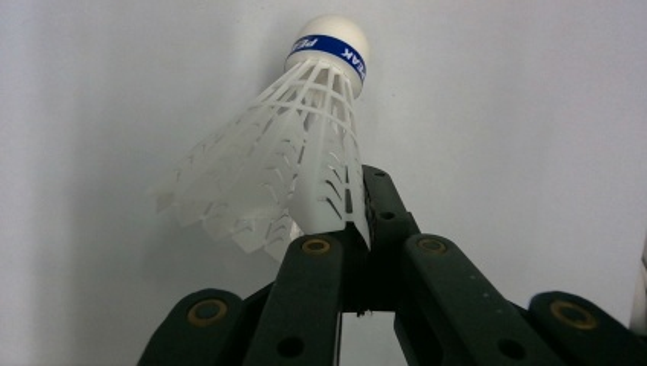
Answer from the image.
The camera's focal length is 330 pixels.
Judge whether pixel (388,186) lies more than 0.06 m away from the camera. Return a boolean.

True

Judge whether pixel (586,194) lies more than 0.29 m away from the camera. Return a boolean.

False

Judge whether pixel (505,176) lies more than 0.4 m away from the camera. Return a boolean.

False

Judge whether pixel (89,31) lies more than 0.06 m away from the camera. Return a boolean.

True

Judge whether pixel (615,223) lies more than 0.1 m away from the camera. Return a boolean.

True

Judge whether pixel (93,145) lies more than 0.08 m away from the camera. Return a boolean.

True

